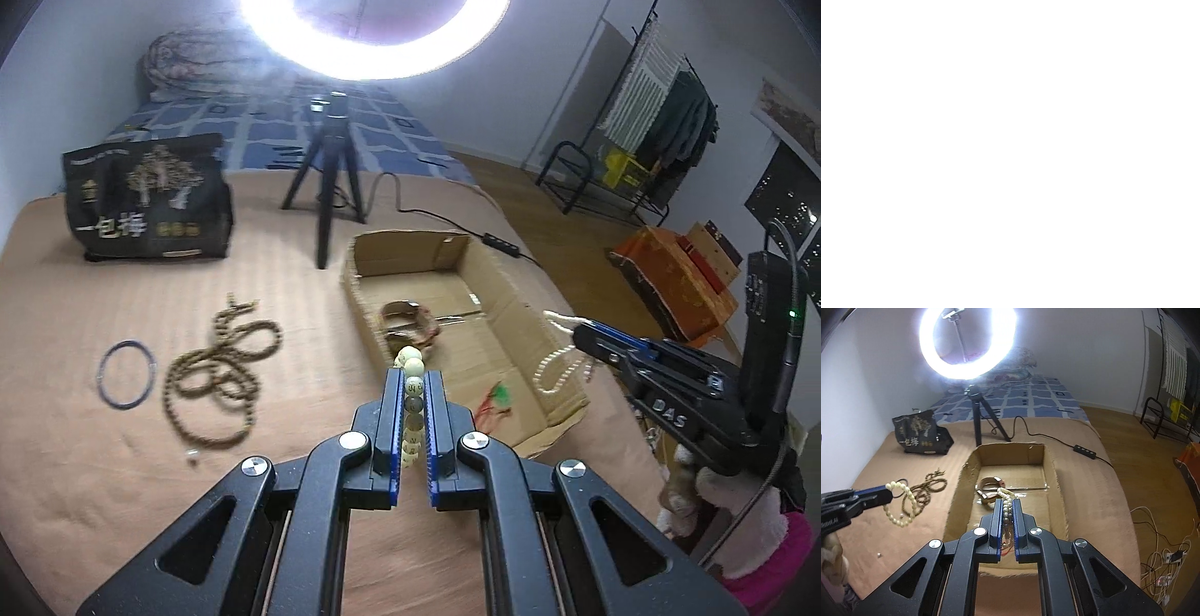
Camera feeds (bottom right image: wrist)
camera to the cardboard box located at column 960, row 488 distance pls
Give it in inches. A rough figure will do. Maybe 10 in.
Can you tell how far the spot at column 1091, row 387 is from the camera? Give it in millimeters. Approximately 1269 mm.
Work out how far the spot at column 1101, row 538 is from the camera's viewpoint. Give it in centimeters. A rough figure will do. Around 21 cm.
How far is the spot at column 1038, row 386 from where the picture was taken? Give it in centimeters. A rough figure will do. 97 cm from the camera.
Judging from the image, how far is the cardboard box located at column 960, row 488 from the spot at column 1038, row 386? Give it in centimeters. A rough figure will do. My estimate is 100 cm.
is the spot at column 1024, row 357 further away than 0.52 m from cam yes
